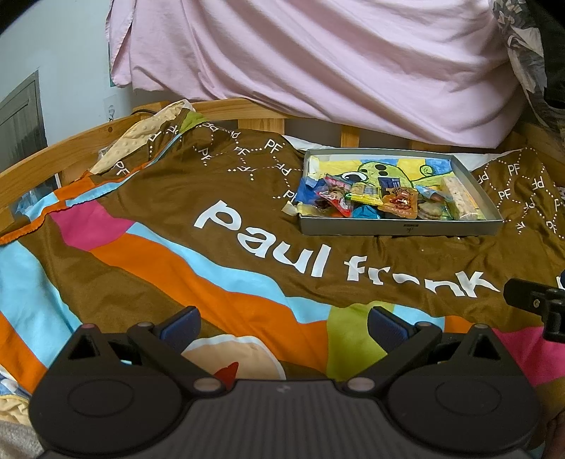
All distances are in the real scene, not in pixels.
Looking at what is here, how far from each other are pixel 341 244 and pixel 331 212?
5.5 cm

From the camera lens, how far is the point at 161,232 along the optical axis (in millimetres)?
296

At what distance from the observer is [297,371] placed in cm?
19.3

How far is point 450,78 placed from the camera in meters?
0.471

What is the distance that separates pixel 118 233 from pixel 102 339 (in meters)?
0.246

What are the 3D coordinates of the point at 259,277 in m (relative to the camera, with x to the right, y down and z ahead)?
(-0.027, 0.033, 0.268)

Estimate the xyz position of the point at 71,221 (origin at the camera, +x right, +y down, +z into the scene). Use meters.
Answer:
(-0.269, -0.031, 0.249)

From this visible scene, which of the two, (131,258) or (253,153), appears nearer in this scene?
(131,258)

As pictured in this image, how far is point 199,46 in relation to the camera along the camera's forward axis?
50.9 cm

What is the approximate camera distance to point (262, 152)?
0.514m

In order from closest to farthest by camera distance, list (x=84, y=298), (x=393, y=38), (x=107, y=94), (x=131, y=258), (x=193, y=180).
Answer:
(x=84, y=298) → (x=131, y=258) → (x=193, y=180) → (x=393, y=38) → (x=107, y=94)

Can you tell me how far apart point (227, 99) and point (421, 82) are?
1.626 ft

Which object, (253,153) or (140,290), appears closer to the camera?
(140,290)

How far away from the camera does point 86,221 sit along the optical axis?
0.264 m

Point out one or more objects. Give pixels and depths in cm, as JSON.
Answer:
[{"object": "wooden-framed bed", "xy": [88, 134], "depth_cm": 40.5}, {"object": "shallow grey cardboard tray", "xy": [399, 228], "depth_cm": 35.9}]

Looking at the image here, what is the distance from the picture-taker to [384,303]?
23.3cm

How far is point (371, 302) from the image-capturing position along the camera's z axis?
0.249 meters

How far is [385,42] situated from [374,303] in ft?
1.929
